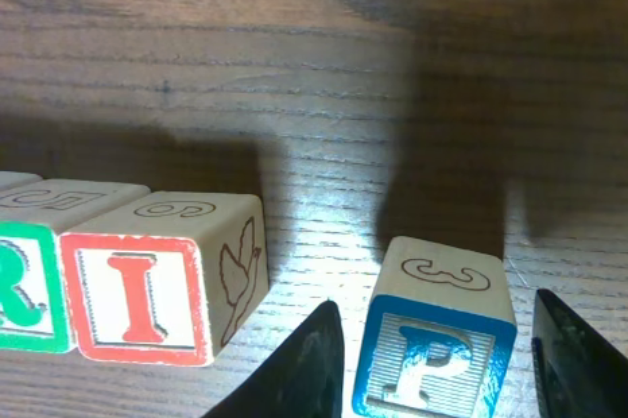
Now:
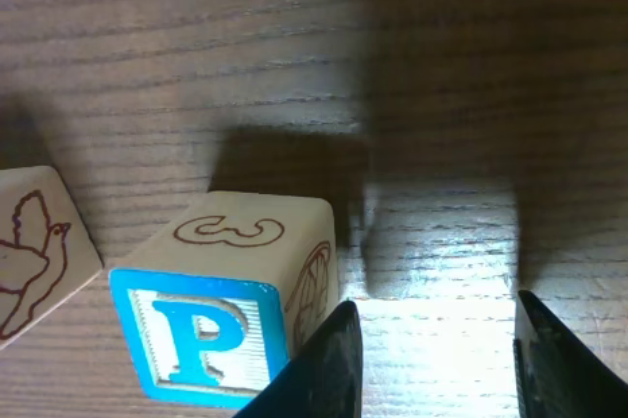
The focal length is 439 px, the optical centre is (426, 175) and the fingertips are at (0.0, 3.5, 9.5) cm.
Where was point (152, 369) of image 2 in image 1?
[367, 387]
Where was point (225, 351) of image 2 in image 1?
[443, 378]
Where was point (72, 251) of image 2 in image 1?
[259, 272]
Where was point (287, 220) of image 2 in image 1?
[484, 272]
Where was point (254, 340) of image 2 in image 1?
[473, 371]
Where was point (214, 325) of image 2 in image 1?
[444, 354]
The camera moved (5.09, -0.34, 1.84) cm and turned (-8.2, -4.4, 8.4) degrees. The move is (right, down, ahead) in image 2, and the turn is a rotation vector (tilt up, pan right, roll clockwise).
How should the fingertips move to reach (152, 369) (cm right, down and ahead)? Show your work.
Match in image 1: (367, 387)
Lens distortion: small
Corrected for the turn = (367, 387) rotated by (8.2, 4.4, -8.4) degrees = (428, 317)
Parallax in x = 428 - 152 = 276 px
Pixels from centre = 428 - 426 = 2 px
Depth = (focal length * move right - pixels from centre * move ahead) / parallax = (439 * 5.09 - 2 * 1.84) / 276 = (2234.51 - 3.68) / 276 = 2230.83 / 276 = 8.1 cm
Right of the camera = (x - centre x) * depth / focal length = (152 - 426) * 8.1 / 439 = -5.1 cm
Down from the camera = (y - centre y) * depth / focal length = (369 - 175) * 8.1 / 439 = 3.6 cm
Offset = (right, down, depth) - fingertips = (-5.1, 3.6, 8.1) - (0.0, 3.5, 9.5) = (-5.1, 0.1, -1.4) cm
Would the fingertips close on that exact spot? no
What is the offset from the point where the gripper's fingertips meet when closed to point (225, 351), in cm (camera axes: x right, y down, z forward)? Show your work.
Match in image 1: (443, 378)
Lens distortion: small
Corrected for the turn = (443, 378) rotated by (8.2, 4.4, -8.4) degrees = (499, 301)
Parallax in x = 499 - 225 = 274 px
Pixels from centre = 499 - 426 = 73 px
Depth = (focal length * move right - pixels from centre * move ahead) / parallax = (439 * 5.09 - 73 * 1.84) / 274 = (2234.51 - 134.32) / 274 = 2100.19 / 274 = 7.7 cm
Right of the camera = (x - centre x) * depth / focal length = (225 - 426) * 7.7 / 439 = -3.5 cm
Down from the camera = (y - centre y) * depth / focal length = (351 - 175) * 7.7 / 439 = 3.1 cm
Offset = (right, down, depth) - fingertips = (-3.5, 3.1, 7.7) - (0.0, 3.5, 9.5) = (-3.5, -0.4, -1.8) cm
Would the fingertips close on that exact spot? maybe
